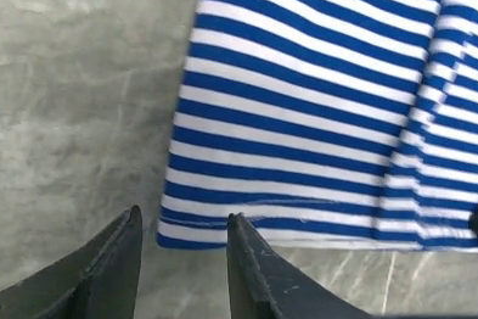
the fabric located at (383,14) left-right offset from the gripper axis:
78 mm right
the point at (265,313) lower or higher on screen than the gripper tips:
lower
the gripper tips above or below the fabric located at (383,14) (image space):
below
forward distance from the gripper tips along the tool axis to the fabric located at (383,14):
90 mm
